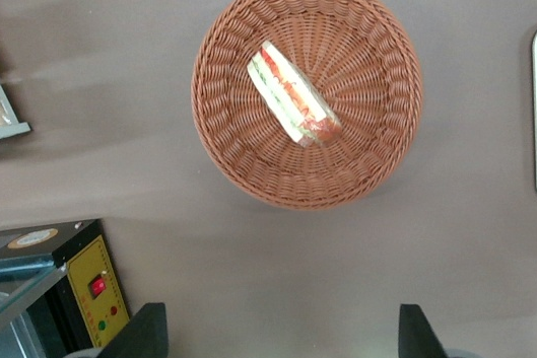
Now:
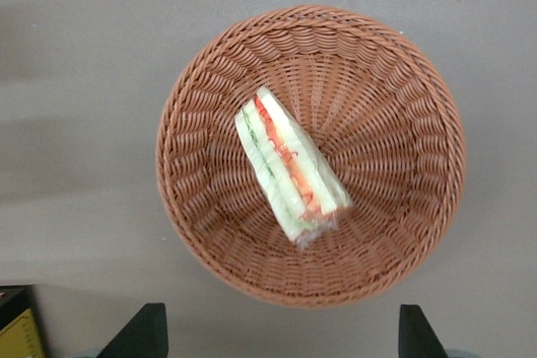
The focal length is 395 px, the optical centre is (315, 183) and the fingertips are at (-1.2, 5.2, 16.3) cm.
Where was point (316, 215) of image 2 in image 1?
[312, 123]
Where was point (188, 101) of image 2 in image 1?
[212, 56]
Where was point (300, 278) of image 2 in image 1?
[307, 189]
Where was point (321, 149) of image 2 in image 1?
[314, 85]
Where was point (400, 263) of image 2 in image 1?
[381, 167]
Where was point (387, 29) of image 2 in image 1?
out of view
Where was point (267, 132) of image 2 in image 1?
[272, 72]
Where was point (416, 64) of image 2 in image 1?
[377, 11]
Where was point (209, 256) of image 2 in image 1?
[236, 174]
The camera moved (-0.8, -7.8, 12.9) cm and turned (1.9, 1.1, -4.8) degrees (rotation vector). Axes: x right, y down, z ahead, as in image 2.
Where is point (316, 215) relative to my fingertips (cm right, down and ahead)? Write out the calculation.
In image 1: (312, 123)
Lens distortion: small
Without the rotation = (312, 123) rotated by (-1.9, -1.1, 4.8) degrees = (309, 136)
Parallax in y = 136 - 215 = -79 px
Pixels from centre = 136 - 183 = -47 px
Depth = (focal length × move down - pixels from centre × move ahead) / parallax = (395 × (-7.8) - (-47) × 12.9) / (-79) = (-3081 - (-606.3)) / (-79) = -2474.7 / (-79) = 31.3 cm
Right of the camera = (x - centre x) × depth / focal length = (316 - 315) × 31.3 / 395 = 0.1 cm
Down from the camera = (y - centre y) × depth / focal length = (215 - 183) × 31.3 / 395 = 2.5 cm
From the fingertips = (right, down, depth) - fingertips = (0.1, 2.5, 31.3) - (-1.2, 5.2, 16.3) = (1.3, -2.7, 15.0) cm
Between the fingers? no
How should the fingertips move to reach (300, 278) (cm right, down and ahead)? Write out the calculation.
In image 1: (307, 189)
Lens distortion: small
Without the rotation = (307, 189) rotated by (-1.9, -1.1, 4.8) degrees = (298, 201)
Parallax in y = 201 - 278 = -77 px
Pixels from centre = 201 - 183 = 18 px
Depth = (focal length × move down - pixels from centre × move ahead) / parallax = (395 × (-7.8) - 18 × 12.9) / (-77) = (-3081 - 232.2) / (-77) = -3313.2 / (-77) = 43.0 cm
Right of the camera = (x - centre x) × depth / focal length = (300 - 315) × 43.0 / 395 = -1.6 cm
Down from the camera = (y - centre y) × depth / focal length = (278 - 183) × 43.0 / 395 = 10.3 cm
From the fingertips = (right, down, depth) - fingertips = (-1.6, 10.3, 43.0) - (-1.2, 5.2, 16.3) = (-0.4, 5.1, 26.7) cm
Between the fingers? no
